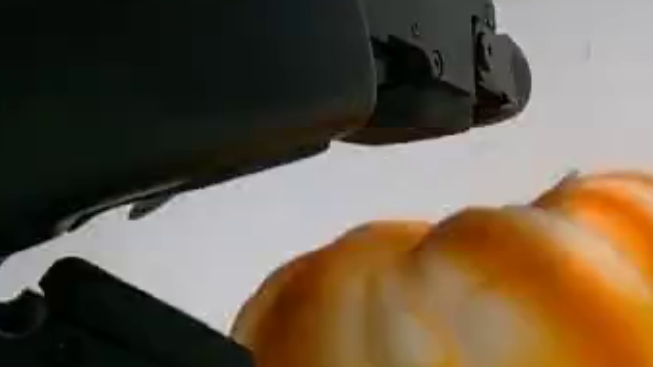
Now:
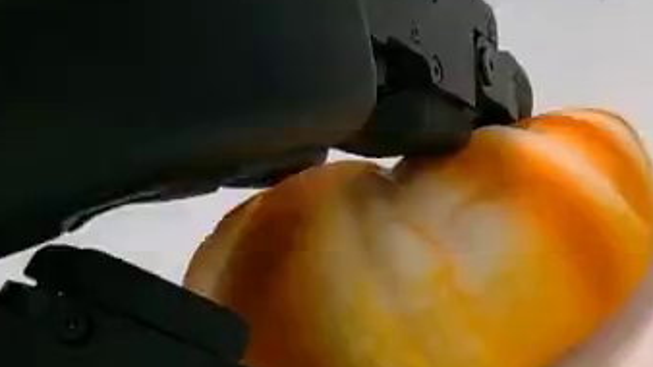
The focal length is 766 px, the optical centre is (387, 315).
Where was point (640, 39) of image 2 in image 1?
[639, 77]
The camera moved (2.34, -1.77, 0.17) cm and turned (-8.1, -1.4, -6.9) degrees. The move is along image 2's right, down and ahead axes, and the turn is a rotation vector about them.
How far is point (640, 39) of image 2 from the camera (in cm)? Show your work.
Same point in image 1: (639, 77)
Lens distortion: small
Corrected for the turn = (639, 77) rotated by (8.1, 1.4, 6.9) degrees = (710, -14)
Shift in x = 710 - 640 = 70 px
Pixels from centre = 710 - 387 = 323 px
Depth = (focal length * move right - pixels from centre * move ahead) / shift = (766 * 2.34 - 323 * 0.17) / 70 = (1792.44 - 54.91) / 70 = 1737.53 / 70 = 24.8 cm
